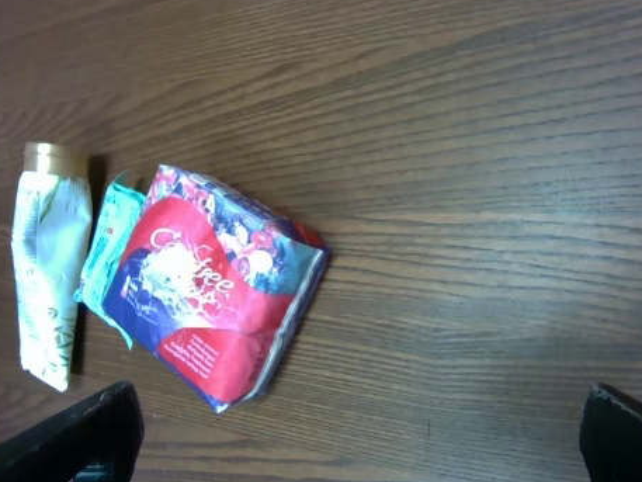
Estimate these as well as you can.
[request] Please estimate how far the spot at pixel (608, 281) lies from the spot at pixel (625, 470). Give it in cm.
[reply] about 19.6cm
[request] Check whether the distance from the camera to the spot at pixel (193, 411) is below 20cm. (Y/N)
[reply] N
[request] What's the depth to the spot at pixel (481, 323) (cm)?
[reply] about 27.0cm
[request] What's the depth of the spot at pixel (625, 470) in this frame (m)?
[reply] about 0.076m
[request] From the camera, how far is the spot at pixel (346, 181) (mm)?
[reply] about 323mm
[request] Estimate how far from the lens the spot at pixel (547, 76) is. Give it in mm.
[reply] about 267mm
